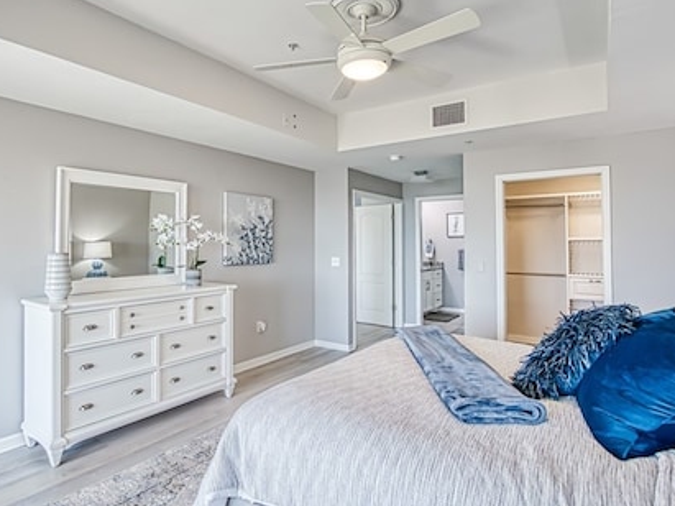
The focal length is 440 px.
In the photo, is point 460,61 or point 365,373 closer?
point 365,373

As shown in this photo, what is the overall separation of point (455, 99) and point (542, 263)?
112 inches

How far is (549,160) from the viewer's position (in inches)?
173

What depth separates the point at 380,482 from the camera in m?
1.40

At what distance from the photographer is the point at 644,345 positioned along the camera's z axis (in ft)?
5.32

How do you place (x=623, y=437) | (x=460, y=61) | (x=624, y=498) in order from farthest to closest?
1. (x=460, y=61)
2. (x=623, y=437)
3. (x=624, y=498)

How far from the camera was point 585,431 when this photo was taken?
159 centimetres

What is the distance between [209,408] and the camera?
3.60m

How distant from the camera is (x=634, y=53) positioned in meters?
2.42

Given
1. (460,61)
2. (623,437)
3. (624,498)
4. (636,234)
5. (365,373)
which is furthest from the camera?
(636,234)

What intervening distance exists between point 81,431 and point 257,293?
7.58 feet

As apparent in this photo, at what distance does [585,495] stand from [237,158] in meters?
4.01

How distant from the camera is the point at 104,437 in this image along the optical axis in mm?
2984

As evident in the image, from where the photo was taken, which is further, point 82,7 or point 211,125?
point 211,125

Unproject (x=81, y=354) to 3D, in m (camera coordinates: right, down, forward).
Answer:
(-1.65, 0.65, 2.74)

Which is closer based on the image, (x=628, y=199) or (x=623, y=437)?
(x=623, y=437)

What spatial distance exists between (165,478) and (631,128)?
172 inches

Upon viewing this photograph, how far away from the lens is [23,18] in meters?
1.99

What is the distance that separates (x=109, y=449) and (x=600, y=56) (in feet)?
14.0

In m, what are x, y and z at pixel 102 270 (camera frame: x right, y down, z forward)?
(-1.83, 0.13, 3.29)

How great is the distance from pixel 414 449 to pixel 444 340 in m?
1.26

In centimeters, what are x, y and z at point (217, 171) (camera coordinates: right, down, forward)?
(-121, -82, 429)

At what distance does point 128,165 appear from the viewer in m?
3.48
